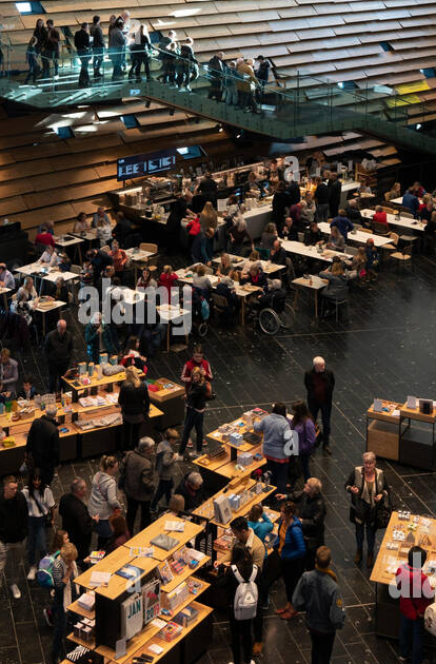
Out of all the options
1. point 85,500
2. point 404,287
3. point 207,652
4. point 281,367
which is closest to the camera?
point 207,652

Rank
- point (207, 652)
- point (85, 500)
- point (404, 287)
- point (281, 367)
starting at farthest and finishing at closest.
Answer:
point (404, 287) → point (281, 367) → point (85, 500) → point (207, 652)

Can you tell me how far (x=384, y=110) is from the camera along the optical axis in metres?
25.3

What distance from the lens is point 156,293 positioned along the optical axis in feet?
55.4

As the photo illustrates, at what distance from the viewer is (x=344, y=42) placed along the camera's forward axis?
27098 millimetres

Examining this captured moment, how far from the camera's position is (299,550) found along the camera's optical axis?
1044 centimetres

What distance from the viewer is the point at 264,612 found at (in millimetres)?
10803

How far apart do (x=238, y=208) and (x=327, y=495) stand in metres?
9.31

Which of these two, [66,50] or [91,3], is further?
[91,3]

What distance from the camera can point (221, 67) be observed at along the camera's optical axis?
21429 millimetres

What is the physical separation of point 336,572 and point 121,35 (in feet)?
37.8

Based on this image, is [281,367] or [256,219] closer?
[281,367]

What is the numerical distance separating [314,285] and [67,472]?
20.1ft

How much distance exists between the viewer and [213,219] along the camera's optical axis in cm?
1975

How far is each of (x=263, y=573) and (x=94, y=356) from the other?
5.94 m

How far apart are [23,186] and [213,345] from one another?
5657 mm

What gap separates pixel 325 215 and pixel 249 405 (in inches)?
319

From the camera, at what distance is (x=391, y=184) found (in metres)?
26.2

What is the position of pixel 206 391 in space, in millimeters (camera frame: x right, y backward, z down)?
(-121, -13114, 637)

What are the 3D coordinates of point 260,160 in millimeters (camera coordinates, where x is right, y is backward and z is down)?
(824, -24167, -3347)

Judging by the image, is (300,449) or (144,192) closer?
(300,449)

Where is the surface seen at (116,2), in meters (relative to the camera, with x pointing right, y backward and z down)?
(-1.88, -22.69, -6.08)

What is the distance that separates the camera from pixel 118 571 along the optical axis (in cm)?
970
